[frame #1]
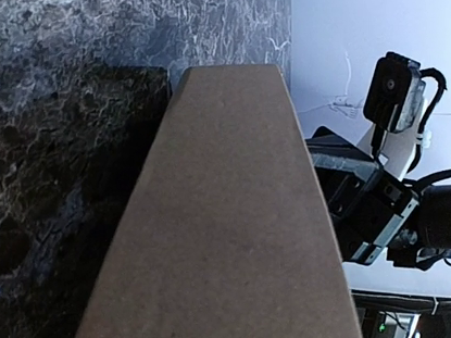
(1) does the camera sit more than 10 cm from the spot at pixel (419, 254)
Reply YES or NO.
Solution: YES
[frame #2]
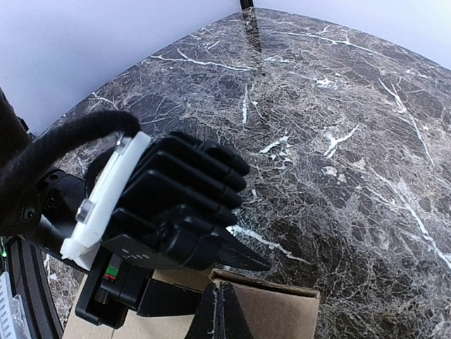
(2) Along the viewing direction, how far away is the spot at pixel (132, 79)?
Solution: Approximately 46.1 cm
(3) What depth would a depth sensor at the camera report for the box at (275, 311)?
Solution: Approximately 9.0 cm
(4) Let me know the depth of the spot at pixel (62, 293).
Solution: Approximately 20.9 cm
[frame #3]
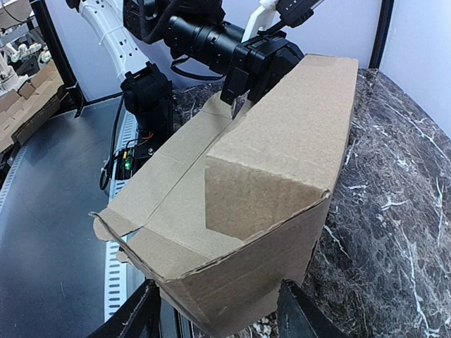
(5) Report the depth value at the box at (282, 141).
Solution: Approximately 9.7 cm
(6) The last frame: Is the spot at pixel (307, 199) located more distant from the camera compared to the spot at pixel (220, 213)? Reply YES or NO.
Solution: NO
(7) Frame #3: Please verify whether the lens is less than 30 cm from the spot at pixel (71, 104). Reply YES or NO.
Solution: NO
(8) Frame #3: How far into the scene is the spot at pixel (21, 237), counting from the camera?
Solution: Approximately 36.9 cm
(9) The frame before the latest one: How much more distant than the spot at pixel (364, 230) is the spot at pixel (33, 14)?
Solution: Approximately 14.3 cm
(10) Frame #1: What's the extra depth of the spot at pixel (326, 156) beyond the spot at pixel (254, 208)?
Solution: Approximately 12.7 cm
